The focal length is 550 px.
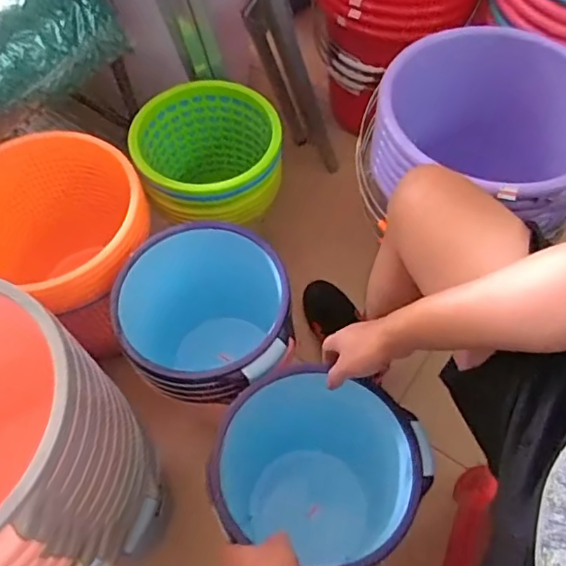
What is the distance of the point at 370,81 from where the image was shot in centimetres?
114.1

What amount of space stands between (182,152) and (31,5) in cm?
32.8

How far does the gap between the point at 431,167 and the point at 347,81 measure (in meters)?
0.621

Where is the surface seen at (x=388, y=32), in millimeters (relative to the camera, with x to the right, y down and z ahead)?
(202, -480, 1050)

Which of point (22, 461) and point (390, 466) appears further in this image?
point (390, 466)

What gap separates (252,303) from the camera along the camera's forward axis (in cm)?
99.5

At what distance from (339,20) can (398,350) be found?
0.767m

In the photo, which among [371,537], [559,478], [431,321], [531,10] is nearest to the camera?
[559,478]

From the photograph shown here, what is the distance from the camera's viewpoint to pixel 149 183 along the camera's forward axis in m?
0.870

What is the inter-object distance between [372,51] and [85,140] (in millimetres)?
583

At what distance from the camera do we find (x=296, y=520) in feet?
2.707

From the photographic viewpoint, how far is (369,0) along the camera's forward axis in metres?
1.001

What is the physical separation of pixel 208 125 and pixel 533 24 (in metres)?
0.594

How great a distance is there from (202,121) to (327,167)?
43.7cm

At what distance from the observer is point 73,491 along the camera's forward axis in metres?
0.476

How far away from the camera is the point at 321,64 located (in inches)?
48.60

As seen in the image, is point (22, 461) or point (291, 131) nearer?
point (22, 461)

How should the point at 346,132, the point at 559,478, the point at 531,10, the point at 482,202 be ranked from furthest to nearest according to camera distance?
the point at 346,132, the point at 531,10, the point at 482,202, the point at 559,478

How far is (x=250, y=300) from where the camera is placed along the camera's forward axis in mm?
990

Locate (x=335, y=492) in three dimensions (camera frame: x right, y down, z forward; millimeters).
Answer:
(84, 333, 864)

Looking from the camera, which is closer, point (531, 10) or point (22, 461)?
point (22, 461)

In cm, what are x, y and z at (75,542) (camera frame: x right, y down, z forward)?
(-18.6, 23.3, 49.8)

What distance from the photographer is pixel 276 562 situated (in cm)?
50.9
